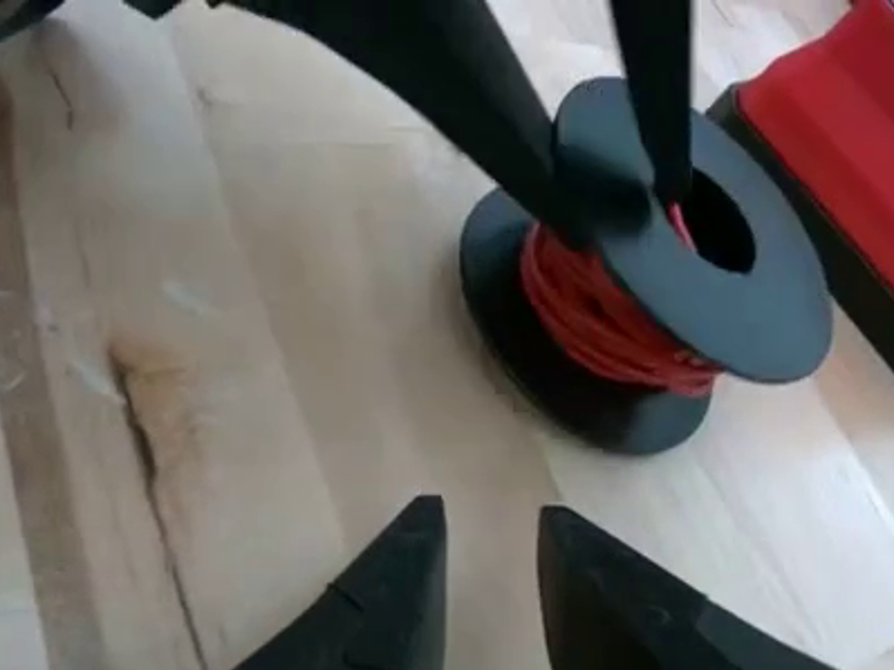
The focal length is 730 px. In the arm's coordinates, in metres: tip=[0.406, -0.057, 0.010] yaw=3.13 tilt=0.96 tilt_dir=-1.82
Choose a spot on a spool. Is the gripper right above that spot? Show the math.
Spool: at (733, 294)
Spot straight below the gripper: (458, 564)
Offset right in the image ≈ 0.040 m
Offset up in the image ≈ 0.044 m
Image right, in the arm's axes = (cos(yaw), sin(yaw)) = (cos(3.13), sin(3.13)) = (-1.000, 0.012)
Image up, in the arm's axes = (-sin(yaw), cos(yaw)) = (-0.012, -1.000)
Move = offset right × image right + offset up × image up = 0.040 × (-1.000, 0.012) + 0.044 × (-0.012, -1.000) = (-0.041, -0.044) m
Goal = tip + move = (0.406, -0.057) + (-0.041, -0.044) = (0.365, -0.101) m
Distance to move = √((-0.041)² + (-0.044)²) = 0.060 m
Lined up (within 0.02 m)? 0.060 ≥ 0.02, so no
